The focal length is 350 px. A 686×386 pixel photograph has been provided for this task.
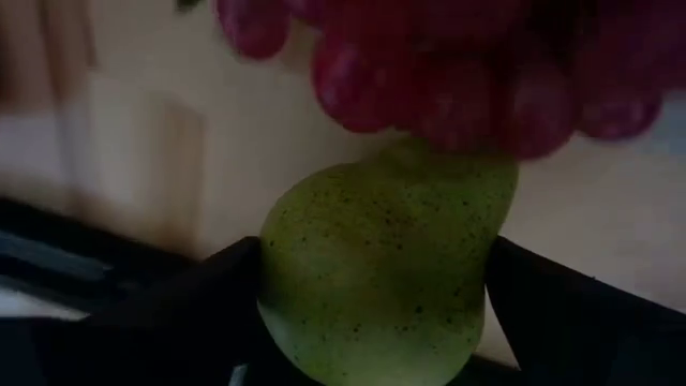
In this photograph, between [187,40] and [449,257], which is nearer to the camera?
[449,257]

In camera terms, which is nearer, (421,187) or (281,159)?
(421,187)

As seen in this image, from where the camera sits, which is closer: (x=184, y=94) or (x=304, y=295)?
(x=304, y=295)

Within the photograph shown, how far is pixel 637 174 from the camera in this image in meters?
0.122

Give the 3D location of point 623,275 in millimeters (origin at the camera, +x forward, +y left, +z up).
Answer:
(156, -126, -36)

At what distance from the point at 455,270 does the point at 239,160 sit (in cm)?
9.6

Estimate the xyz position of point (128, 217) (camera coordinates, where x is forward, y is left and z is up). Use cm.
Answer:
(17.7, 11.2, -1.1)

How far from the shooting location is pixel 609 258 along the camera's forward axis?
0.151 metres

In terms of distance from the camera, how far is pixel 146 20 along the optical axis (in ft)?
0.361

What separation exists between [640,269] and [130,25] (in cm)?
22.3

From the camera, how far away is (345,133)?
128mm

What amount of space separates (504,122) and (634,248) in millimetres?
115

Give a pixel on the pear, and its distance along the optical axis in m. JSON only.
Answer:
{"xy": [381, 263], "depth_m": 0.086}

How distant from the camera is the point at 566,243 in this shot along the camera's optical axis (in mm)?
149

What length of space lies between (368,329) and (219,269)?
3.9cm

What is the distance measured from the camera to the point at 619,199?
0.427 ft

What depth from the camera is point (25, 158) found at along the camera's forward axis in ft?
0.516

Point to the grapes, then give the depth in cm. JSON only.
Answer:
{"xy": [450, 64], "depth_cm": 7.2}

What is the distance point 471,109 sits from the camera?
75 millimetres
